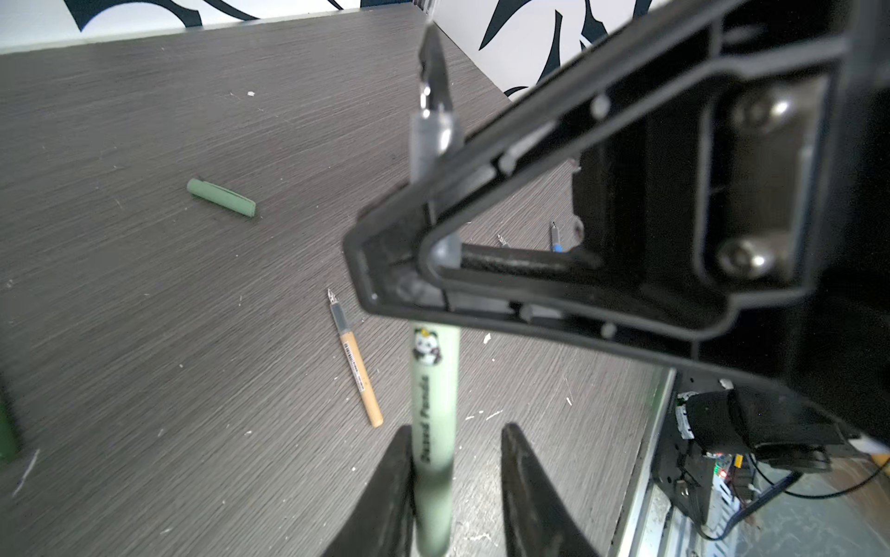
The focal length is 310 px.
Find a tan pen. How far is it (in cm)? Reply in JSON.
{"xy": [347, 339], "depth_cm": 28.2}
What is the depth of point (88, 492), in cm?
19.5
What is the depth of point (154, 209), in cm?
27.8
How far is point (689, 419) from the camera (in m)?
0.379
